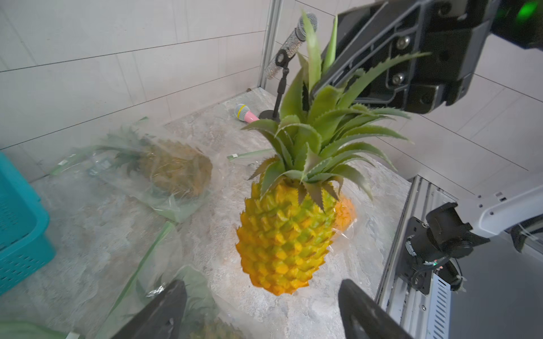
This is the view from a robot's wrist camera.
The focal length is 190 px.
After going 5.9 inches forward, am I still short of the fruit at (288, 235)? no
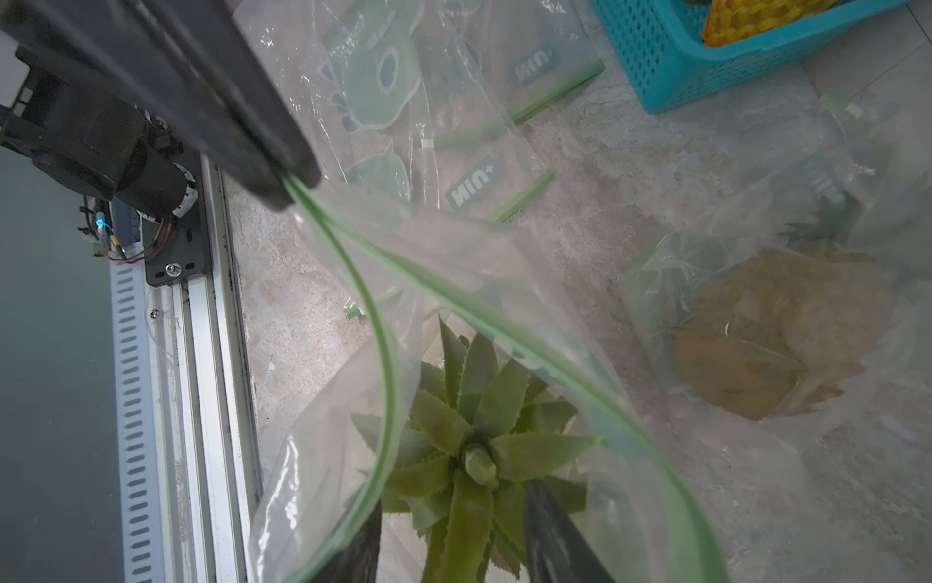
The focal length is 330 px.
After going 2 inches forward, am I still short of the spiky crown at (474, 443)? no
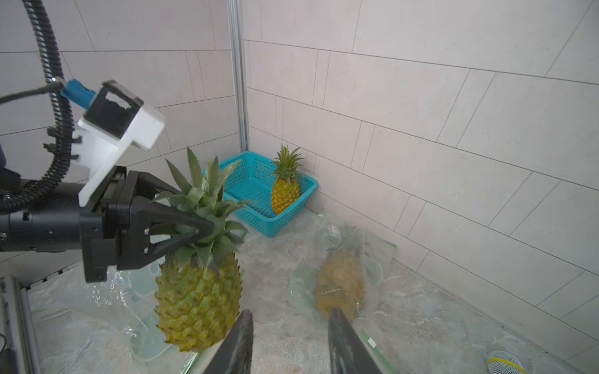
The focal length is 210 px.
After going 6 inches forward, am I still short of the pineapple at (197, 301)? no
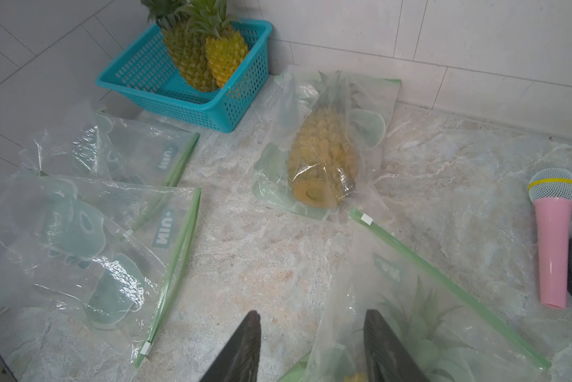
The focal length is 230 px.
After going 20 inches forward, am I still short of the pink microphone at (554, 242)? no
